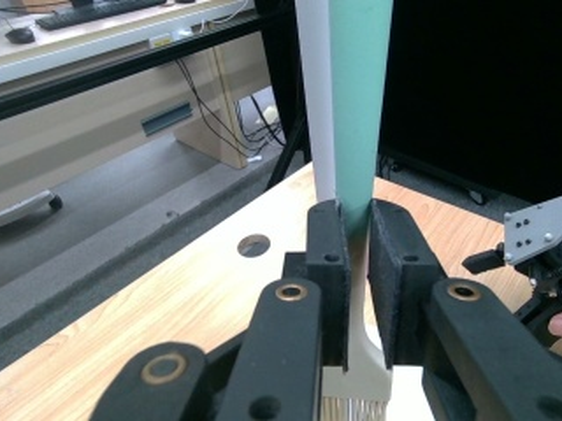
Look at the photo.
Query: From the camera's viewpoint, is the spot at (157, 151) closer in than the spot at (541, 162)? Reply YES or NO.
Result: NO.
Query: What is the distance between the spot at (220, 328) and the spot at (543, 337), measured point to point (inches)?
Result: About 13.4 in.
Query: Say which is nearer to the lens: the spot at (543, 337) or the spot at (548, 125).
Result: The spot at (543, 337).
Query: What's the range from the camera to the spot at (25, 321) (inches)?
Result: About 52.6 in.
